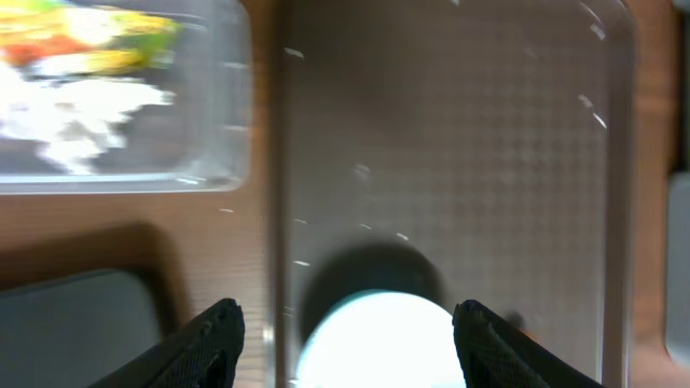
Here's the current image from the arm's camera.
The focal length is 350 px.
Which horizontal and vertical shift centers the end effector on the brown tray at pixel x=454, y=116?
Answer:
About 8.7 centimeters right and 0.4 centimeters up.
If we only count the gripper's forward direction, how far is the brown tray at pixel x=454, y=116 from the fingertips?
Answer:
Looks like 21.1 centimeters.
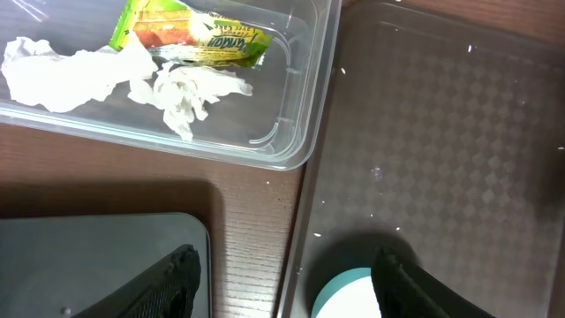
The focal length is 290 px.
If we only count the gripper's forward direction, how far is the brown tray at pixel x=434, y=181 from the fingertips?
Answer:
Looks like 17.8 centimeters.
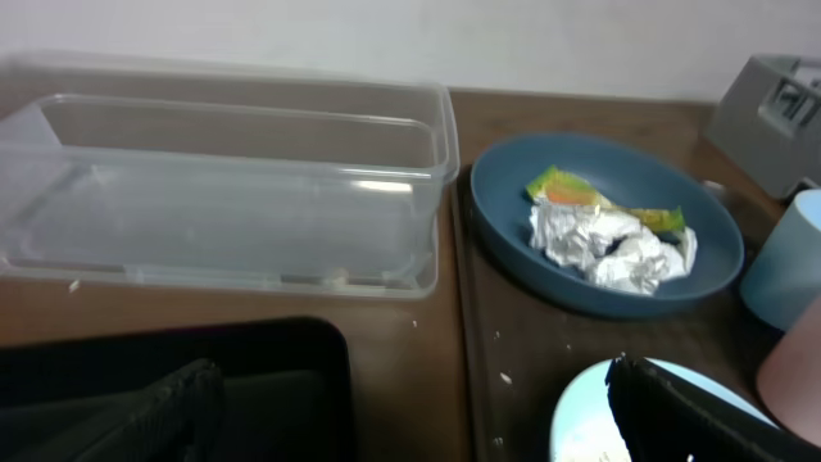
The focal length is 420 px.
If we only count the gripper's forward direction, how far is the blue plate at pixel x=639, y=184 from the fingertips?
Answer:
Looks like 28.8 centimeters.
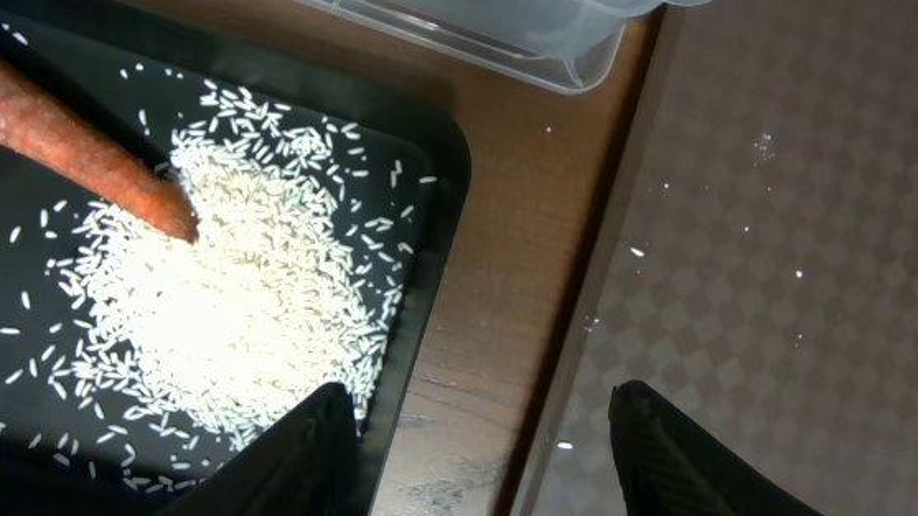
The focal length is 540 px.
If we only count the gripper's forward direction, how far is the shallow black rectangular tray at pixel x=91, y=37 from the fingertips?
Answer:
Looks like 14.9 centimeters.
